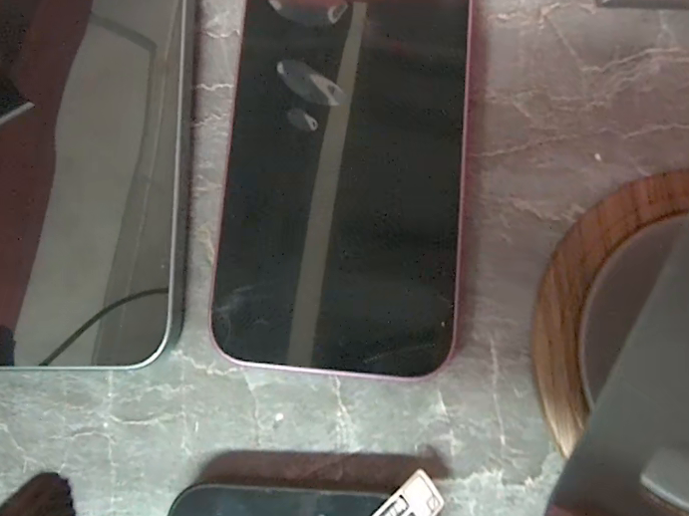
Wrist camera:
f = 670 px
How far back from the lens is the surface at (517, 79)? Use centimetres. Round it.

It's 20 cm away.

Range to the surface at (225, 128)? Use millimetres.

Around 211 mm.

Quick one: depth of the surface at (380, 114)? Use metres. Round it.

Approximately 0.19 m.

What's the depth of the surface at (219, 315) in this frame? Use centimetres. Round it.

Roughly 20 cm from the viewpoint.

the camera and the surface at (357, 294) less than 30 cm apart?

yep

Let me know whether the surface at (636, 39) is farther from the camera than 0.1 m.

yep

